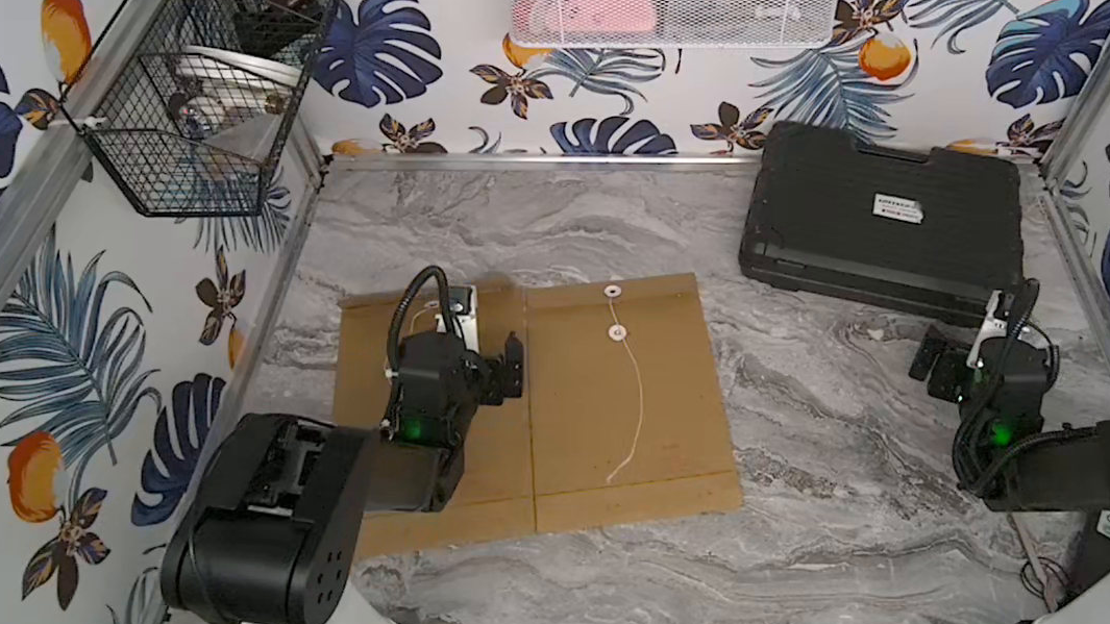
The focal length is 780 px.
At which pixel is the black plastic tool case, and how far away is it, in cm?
(942, 230), 107.2 cm
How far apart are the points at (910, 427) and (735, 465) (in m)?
0.22
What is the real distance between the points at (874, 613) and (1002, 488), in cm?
22.2
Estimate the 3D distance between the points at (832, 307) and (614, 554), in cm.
44.1
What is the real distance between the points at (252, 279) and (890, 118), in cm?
98.4
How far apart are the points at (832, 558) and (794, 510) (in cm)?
6.5
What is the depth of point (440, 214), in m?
1.18
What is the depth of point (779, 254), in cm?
104.1
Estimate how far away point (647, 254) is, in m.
1.13
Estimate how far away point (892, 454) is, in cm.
93.8
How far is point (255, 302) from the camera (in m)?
1.13
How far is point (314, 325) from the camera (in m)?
1.05
